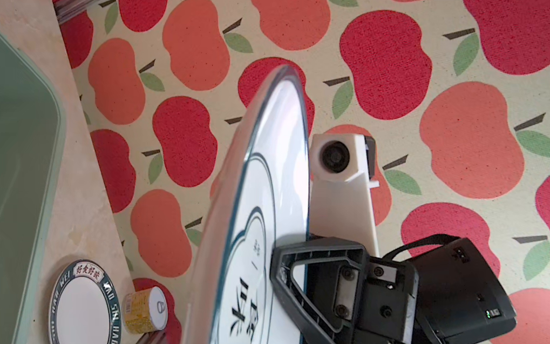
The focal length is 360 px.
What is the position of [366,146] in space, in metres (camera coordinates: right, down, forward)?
(0.061, -0.018, 0.285)

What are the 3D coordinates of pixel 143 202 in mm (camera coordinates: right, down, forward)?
(-301, 65, 782)

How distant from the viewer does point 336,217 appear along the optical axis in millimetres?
283

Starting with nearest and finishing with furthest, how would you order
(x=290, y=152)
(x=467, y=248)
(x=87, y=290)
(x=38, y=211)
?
1. (x=290, y=152)
2. (x=38, y=211)
3. (x=467, y=248)
4. (x=87, y=290)

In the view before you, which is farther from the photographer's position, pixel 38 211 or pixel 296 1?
pixel 296 1

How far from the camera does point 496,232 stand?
0.735 m

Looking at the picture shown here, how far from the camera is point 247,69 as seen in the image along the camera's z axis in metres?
0.745

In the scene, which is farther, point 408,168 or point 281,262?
point 408,168

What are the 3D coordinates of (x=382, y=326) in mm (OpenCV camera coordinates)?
(60, 87, 246)

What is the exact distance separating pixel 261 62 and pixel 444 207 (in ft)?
1.349

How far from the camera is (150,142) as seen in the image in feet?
2.528

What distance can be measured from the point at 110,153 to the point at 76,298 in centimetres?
34.4

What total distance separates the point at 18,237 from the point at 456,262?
0.343m

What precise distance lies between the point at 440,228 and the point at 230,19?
53.7 cm

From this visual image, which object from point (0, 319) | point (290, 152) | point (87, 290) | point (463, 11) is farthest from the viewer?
point (463, 11)

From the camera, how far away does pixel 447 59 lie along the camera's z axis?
719 millimetres

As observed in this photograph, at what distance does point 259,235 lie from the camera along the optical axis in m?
0.160

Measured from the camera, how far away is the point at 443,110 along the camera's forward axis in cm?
72.5

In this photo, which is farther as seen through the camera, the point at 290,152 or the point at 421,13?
the point at 421,13

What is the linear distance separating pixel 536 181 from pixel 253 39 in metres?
0.528

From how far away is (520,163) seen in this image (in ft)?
2.373

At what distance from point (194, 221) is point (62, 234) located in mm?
289

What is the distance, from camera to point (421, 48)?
0.721 meters
